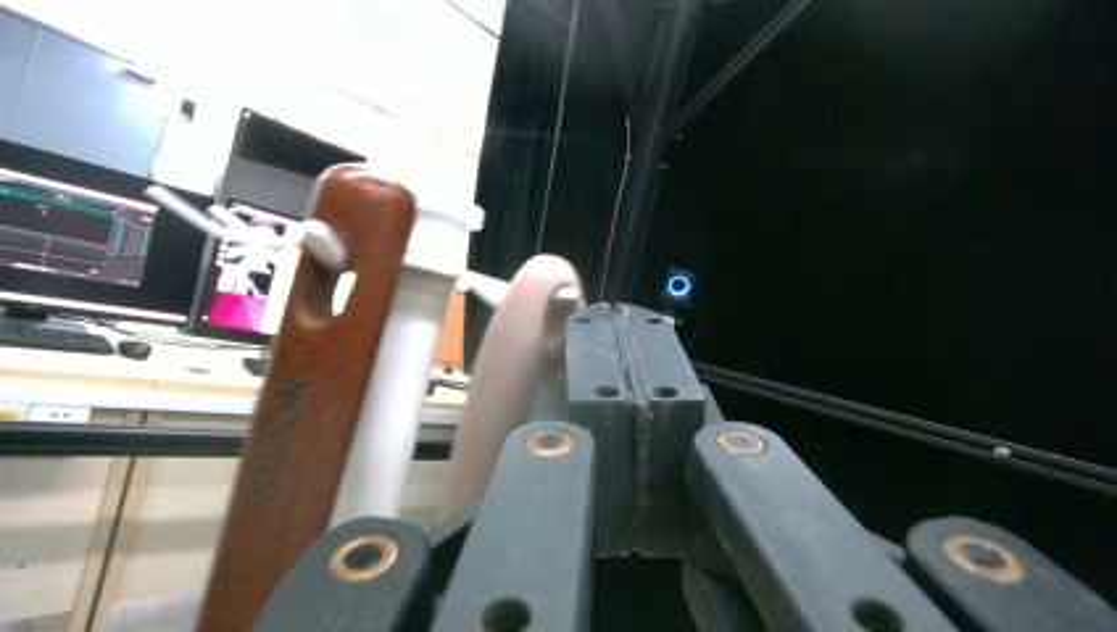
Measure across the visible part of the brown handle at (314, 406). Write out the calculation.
True size ≈ 1.7 cm
Opposite edges: (261, 392), (355, 418)
Apparent size = √((355 - 261)² + (418 - 392)²) = 98 px
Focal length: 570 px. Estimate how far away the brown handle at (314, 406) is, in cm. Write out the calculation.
Distance = focal length · true size / apparent size = 570 · 1.7 / 98 = 9.9 cm
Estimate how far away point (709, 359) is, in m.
1.32
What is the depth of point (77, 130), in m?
3.03
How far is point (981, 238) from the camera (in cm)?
98.6
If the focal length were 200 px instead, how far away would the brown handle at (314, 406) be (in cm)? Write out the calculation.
Distance = focal length · true size / apparent size = 200 · 1.7 / 98 = 3.5 cm
